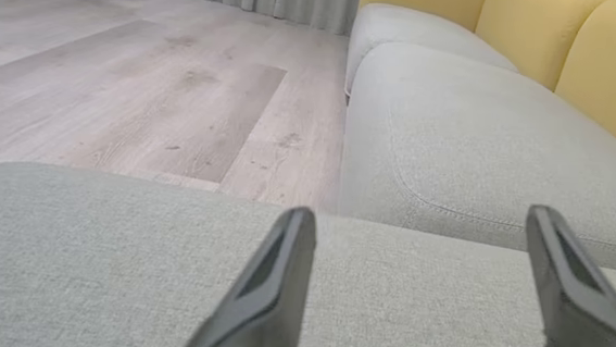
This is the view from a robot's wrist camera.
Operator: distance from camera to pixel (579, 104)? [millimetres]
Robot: The camera is 1356 mm from pixel (579, 104).
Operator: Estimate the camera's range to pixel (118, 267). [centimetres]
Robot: It's roughly 31.5 cm from the lens.
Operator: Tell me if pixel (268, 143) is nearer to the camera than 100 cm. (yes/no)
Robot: No.
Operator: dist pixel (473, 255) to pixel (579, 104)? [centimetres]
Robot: The distance is about 115.9 cm.
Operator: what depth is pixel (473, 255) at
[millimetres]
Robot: Around 406 mm.
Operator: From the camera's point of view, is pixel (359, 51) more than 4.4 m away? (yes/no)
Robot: No.
